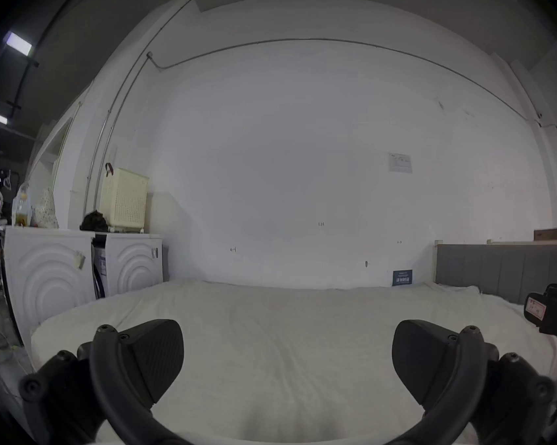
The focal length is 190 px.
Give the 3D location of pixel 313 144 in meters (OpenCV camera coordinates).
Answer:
(0.266, -0.612, 1.357)

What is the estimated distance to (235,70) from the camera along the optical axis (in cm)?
152.4

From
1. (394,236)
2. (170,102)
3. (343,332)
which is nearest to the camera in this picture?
(343,332)

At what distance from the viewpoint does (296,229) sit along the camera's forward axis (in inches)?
51.75

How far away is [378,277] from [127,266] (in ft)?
5.677

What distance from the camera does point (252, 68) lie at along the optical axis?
4.928 feet

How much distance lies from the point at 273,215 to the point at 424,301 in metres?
1.115

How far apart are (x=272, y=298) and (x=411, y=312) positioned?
71.8cm

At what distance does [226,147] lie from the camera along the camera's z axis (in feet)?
4.736

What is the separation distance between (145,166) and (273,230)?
1.502 meters

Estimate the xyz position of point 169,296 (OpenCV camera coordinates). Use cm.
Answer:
(-58.5, 39.1, 84.1)

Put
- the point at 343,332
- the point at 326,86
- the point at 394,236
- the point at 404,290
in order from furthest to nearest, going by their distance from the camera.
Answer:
the point at 326,86 → the point at 394,236 → the point at 404,290 → the point at 343,332

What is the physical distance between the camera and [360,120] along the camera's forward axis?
52.26 inches

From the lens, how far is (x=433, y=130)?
122.4cm

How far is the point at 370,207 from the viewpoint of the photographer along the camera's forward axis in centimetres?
126.2

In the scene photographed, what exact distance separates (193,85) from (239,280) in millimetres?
2075

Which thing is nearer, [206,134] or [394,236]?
[394,236]

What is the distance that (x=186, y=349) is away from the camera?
0.428m

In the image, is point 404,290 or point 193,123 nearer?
point 404,290

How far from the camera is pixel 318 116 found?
1.373 metres

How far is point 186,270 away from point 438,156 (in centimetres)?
241.6

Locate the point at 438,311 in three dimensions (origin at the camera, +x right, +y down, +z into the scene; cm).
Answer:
(71.4, 39.4, 56.8)

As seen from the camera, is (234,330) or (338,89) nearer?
(234,330)
